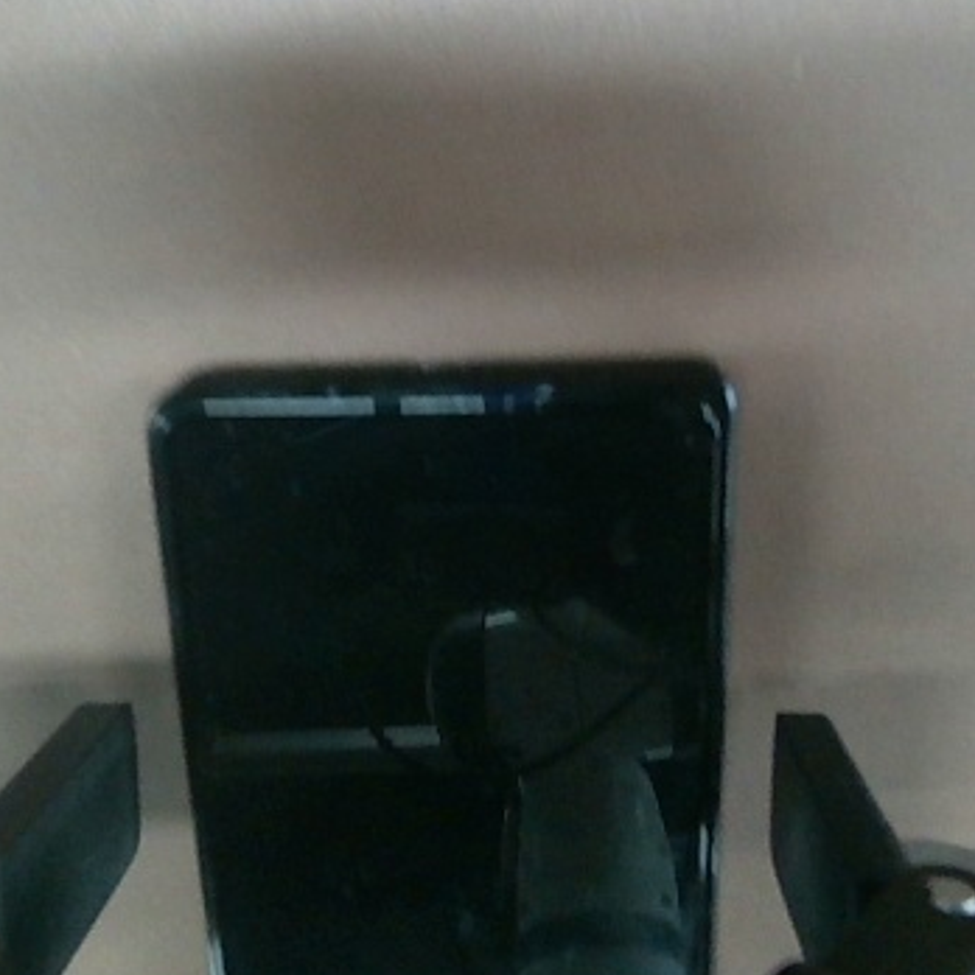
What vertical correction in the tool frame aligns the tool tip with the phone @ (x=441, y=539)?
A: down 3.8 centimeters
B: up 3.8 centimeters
B: up 3.8 centimeters

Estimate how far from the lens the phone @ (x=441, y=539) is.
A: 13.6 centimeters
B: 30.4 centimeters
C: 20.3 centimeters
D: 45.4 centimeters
A: 13.6 centimeters

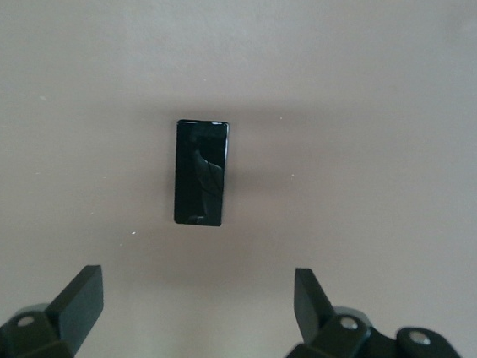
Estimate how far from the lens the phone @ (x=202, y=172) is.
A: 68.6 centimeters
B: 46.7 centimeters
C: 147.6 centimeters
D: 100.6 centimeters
B: 46.7 centimeters

